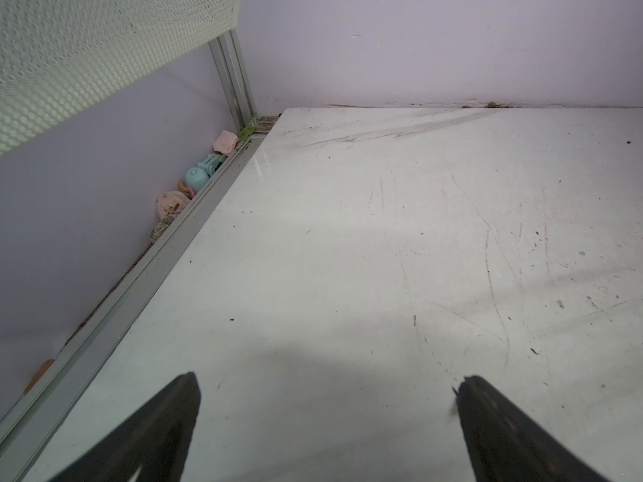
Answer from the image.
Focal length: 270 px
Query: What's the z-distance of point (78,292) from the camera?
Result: 10.4 inches.
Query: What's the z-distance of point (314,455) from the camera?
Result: 5.6 inches.
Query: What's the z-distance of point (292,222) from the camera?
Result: 10.2 inches.
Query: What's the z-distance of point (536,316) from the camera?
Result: 6.7 inches.
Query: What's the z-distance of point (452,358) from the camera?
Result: 6.4 inches.
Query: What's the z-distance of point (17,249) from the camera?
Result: 8.7 inches.
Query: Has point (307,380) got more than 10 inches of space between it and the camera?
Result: No.
